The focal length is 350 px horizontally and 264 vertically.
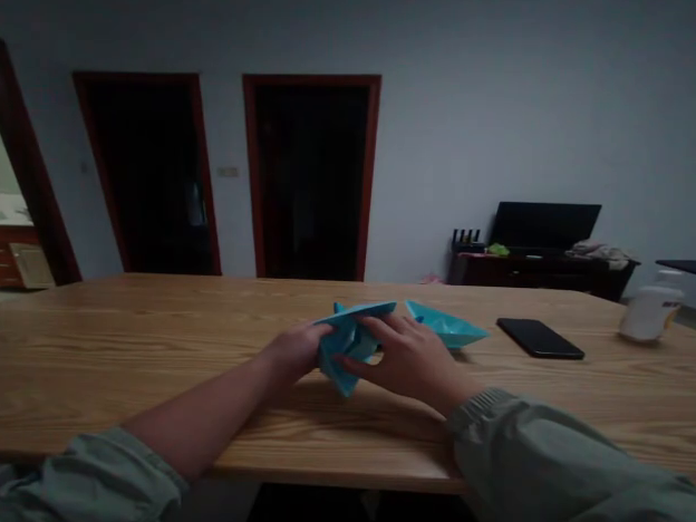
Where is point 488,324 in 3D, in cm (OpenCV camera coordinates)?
(25.6, 15.4, 62.2)

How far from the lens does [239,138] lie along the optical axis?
2561mm

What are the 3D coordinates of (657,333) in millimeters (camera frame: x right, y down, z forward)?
(520, 162, 576)

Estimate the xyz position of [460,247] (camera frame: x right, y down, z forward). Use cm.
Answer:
(79.7, -11.0, 255.1)

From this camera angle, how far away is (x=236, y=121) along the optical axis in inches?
98.78

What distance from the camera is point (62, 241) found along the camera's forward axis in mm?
2295

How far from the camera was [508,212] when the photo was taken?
98.37 inches

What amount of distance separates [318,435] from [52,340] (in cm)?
47.7

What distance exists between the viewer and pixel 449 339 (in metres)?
0.521

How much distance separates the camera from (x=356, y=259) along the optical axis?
2.769 m

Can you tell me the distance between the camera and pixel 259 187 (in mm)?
2699

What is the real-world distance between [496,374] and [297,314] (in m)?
0.371

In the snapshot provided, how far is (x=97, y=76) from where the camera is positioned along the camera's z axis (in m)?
2.261

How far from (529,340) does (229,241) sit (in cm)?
247.0

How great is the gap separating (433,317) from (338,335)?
23.7cm

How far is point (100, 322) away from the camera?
23.04 inches
